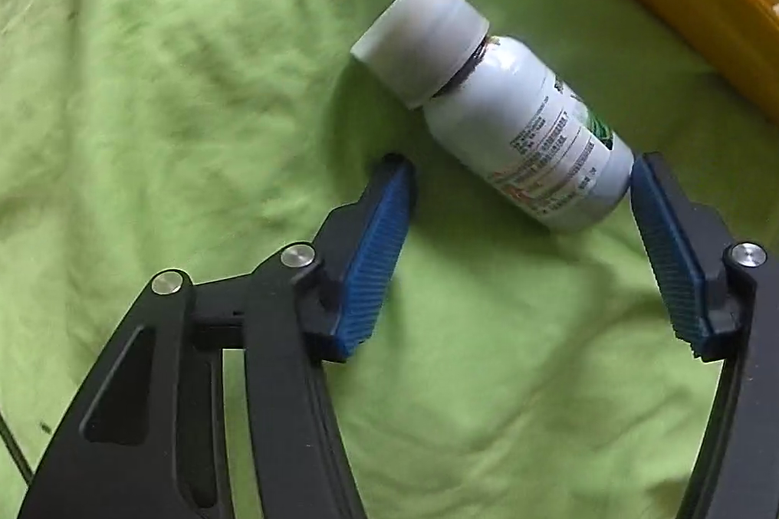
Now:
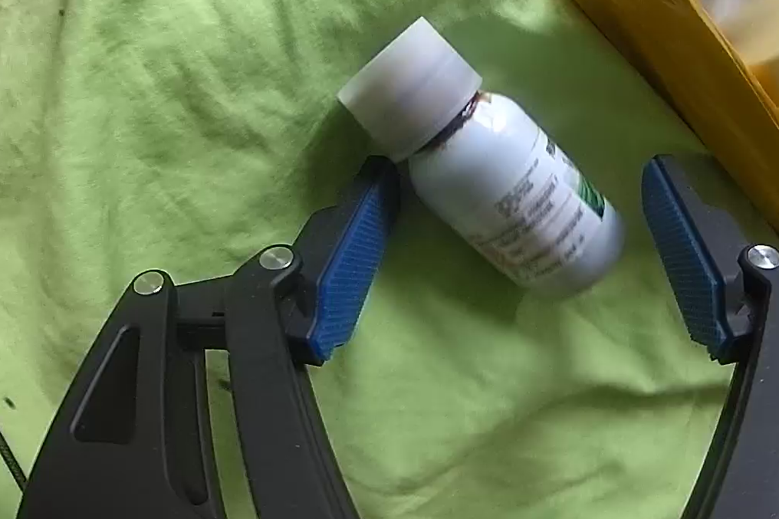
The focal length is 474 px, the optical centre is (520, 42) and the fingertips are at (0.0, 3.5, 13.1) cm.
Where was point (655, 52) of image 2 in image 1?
out of view
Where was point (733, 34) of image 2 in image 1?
out of view
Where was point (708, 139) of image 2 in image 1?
[711, 54]
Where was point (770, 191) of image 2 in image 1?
out of view
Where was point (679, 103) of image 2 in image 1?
[677, 23]
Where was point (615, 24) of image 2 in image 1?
out of view
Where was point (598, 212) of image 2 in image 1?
[607, 144]
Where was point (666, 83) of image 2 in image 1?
[661, 4]
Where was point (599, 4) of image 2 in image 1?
out of view
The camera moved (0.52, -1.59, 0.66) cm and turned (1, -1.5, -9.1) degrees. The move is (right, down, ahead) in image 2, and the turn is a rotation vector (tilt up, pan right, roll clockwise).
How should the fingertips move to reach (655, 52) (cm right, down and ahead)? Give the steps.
In image 1: out of view, so can't triangulate
Estimated depth ≈ 13.7 cm
Right of the camera = (x − centre x) × depth / focal length = (655 − 520) × 13.7 / 474 = 3.9 cm
Down from the camera = (y − centre y) × depth / focal length = (52 − 42) × 13.7 / 474 = 0.3 cm
Offset = (right, down, depth) − fingertips = (3.9, 0.3, 13.7) − (0.0, 3.5, 13.1) = (3.9, -3.2, 0.6) cm
Between the fingers? no
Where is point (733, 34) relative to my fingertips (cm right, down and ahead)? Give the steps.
In image 1: out of view, so can't triangulate
Estimated depth ≈ 15.7 cm
Right of the camera ≈ 7.6 cm
Down from the camera ≈ -0.3 cm
Offset = (right, down, depth) − fingertips = (7.6, -0.3, 15.7) − (0.0, 3.5, 13.1) = (7.6, -3.8, 2.6) cm
Between the fingers? no
